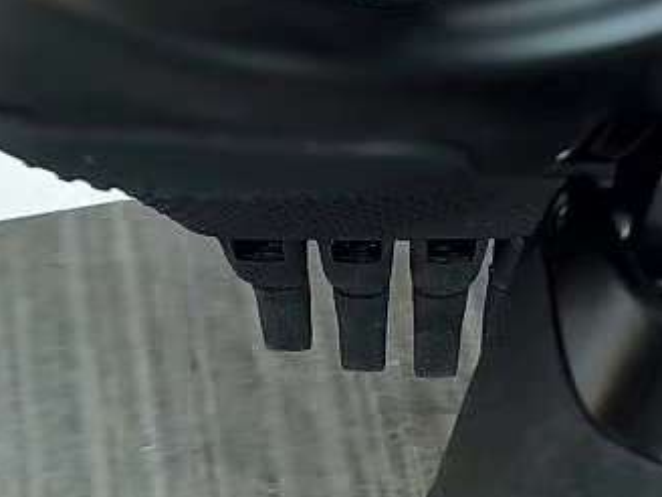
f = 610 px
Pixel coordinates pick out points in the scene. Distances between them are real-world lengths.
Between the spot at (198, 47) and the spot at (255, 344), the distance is 20.2 in.
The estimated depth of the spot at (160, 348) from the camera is 22.1 in.
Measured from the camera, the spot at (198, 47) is 2.1 in away.
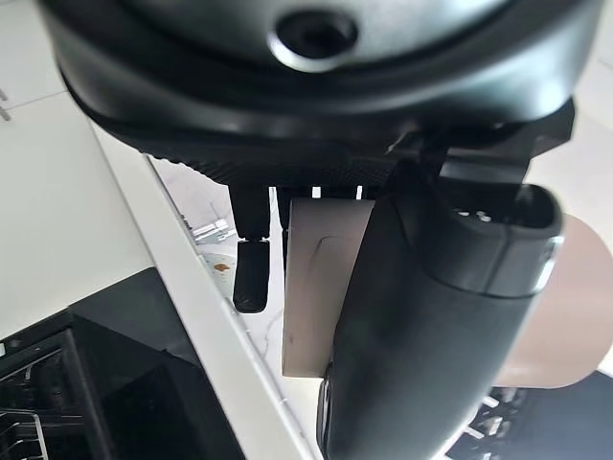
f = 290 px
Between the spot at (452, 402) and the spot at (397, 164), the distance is 2.2 in.
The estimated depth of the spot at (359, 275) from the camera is 2.9 in.
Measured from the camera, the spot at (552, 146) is 2.1 in away.
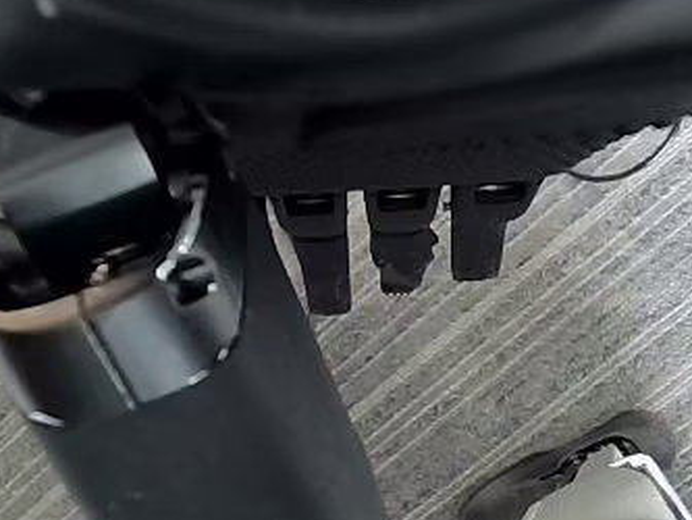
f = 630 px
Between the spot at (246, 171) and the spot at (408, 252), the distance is 2.7 in.
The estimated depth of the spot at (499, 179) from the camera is 3.1 in.
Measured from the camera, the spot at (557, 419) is 21.0 in away.
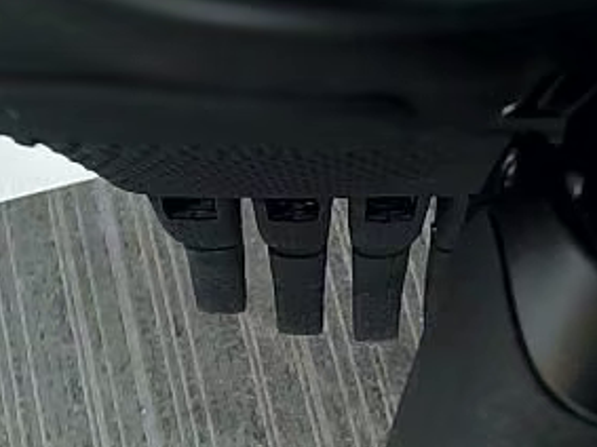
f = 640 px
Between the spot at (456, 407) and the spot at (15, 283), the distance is 25.1 in.
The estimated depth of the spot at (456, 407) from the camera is 2.4 in.
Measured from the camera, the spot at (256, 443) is 21.6 in away.
